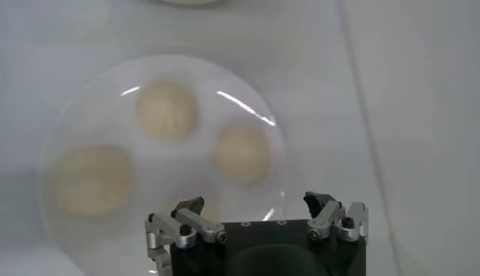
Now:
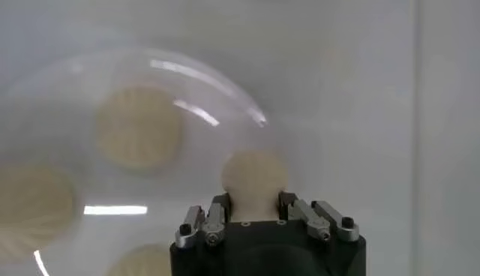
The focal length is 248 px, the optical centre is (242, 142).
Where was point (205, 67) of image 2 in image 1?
[204, 60]
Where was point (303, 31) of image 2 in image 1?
[269, 25]
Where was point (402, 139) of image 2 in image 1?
[359, 94]
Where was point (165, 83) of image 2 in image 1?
[179, 74]
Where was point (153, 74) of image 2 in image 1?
[169, 69]
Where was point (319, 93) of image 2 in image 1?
[291, 68]
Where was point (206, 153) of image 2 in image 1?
[219, 121]
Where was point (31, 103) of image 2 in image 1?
[84, 101]
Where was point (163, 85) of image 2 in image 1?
[178, 75]
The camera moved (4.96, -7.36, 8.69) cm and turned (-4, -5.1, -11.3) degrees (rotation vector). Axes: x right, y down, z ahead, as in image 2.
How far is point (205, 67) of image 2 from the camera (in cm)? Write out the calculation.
Same point in image 1: (204, 60)
Lens distortion: small
Without the rotation = (204, 60) rotated by (4, 5.1, 11.3) degrees = (244, 37)
Parallax in x = 244 - 205 = 39 px
Pixels from centre = 244 - 242 = 2 px
Depth = (focal length · move right - pixels from centre · move ahead) / parallax = (248 · 4.96 - 2 · 8.69) / 39 = (1230.08 - 17.38) / 39 = 1212.7 / 39 = 31.1 cm
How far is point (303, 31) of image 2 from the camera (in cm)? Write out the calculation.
Same point in image 1: (269, 25)
Lens distortion: small
Without the rotation = (269, 25) rotated by (4, 5.1, 11.3) degrees = (318, 11)
Parallax in y = 11 - 31 = -20 px
Pixels from centre = 11 - 142 = -131 px
Depth = (focal length · move down - pixels from centre · move ahead) / parallax = (248 · (-7.36) - (-131) · 8.69) / (-20) = (-1825.28 - (-1138.39)) / (-20) = -686.89 / (-20) = 34.3 cm
